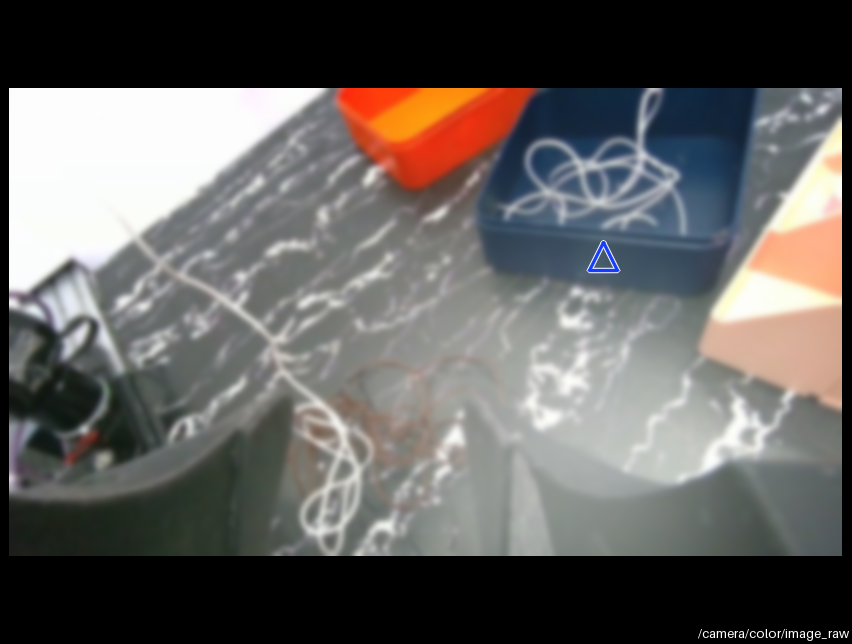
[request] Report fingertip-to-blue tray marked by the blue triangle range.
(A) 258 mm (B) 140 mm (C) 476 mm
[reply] (A)
